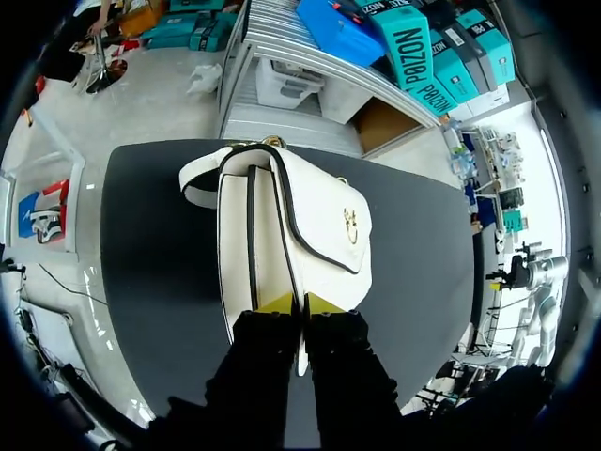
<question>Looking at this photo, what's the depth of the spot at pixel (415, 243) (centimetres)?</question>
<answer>Around 40.6 cm</answer>
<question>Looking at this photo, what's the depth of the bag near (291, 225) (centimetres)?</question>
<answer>Around 10.1 cm</answer>
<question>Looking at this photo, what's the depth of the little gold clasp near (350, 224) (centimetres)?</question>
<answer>Around 14.6 cm</answer>
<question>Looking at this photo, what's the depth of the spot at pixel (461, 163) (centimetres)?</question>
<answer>Around 273.3 cm</answer>
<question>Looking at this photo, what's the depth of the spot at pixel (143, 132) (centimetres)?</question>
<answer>Around 76.4 cm</answer>
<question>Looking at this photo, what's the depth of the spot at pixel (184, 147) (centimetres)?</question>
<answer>Around 21.5 cm</answer>
